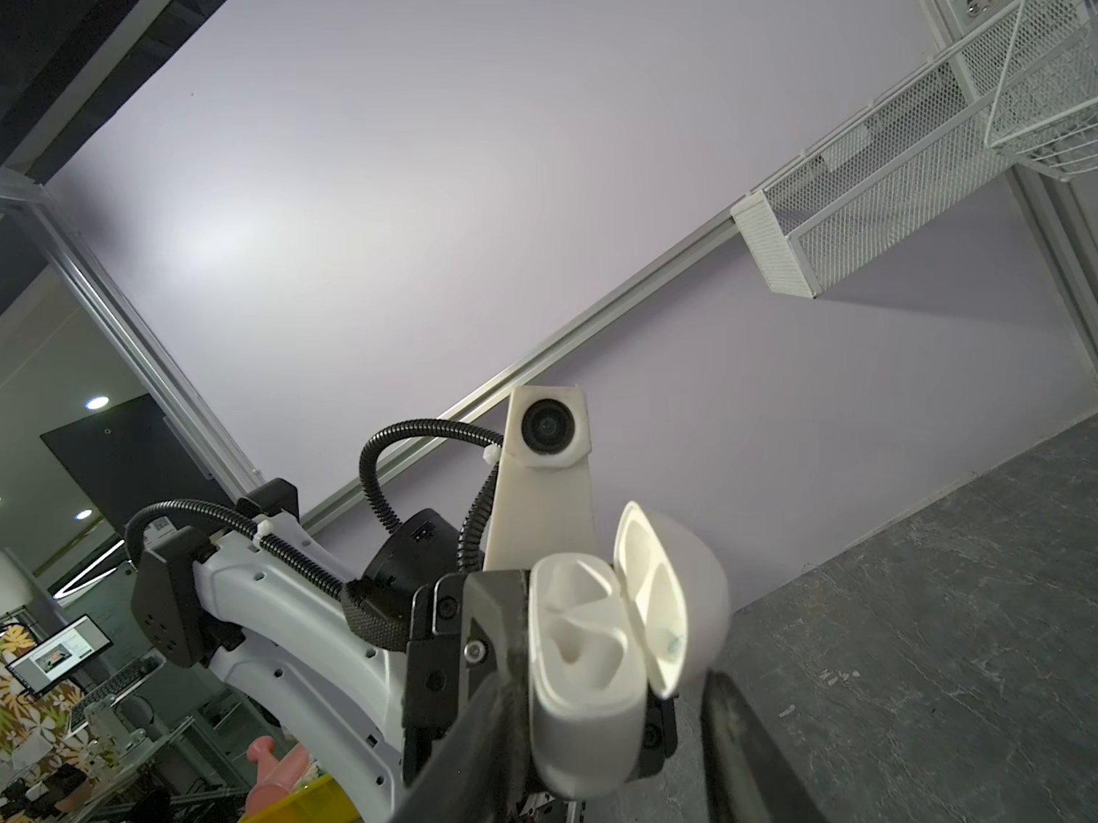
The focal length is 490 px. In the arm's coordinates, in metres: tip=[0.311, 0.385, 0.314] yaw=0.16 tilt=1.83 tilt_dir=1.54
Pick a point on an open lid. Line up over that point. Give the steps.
Open lid: at (663, 596)
Going straight down, the gripper lands at: (605, 702)
Offset right in the image ≈ 0.020 m
Offset up in the image ≈ 0.003 m
Image right, in the arm's axes = (cos(yaw), sin(yaw)) = (cos(0.16), sin(0.16)) = (0.987, 0.159)
Image up, in the arm's axes = (-sin(yaw), cos(yaw)) = (-0.159, 0.987)
Move = offset right · image right + offset up · image up = 0.020 · (0.987, 0.159) + 0.003 · (-0.159, 0.987) = (0.019, 0.006) m
New position = tip + move = (0.311, 0.385) + (0.019, 0.006) = (0.330, 0.391) m
Distance to move = √(0.019² + 0.006²) = 0.01992 m
Lined up already (within 0.02 m)? 0.01992 < 0.02, so yes
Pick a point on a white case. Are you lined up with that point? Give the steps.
White case: at (580, 703)
Going straight down, the gripper lands at: (605, 702)
Offset right in the image ≈ 0.000 m
Offset up in the image ≈ -0.008 m
Image right, in the arm's axes = (cos(yaw), sin(yaw)) = (cos(0.16), sin(0.16)) = (0.987, 0.159)
Image up, in the arm's axes = (-sin(yaw), cos(yaw)) = (-0.159, 0.987)
Move = offset right · image right + offset up · image up = 0.000 · (0.987, 0.159) + (-0.008) · (-0.159, 0.987) = (0.001, -0.008) m
New position = tip + move = (0.311, 0.385) + (0.001, -0.008) = (0.312, 0.377) m
Distance to move = √(0.001² + (-0.008)²) = 0.008 m
Lined up (within 0.02 m)? 0.008 < 0.02, so yes
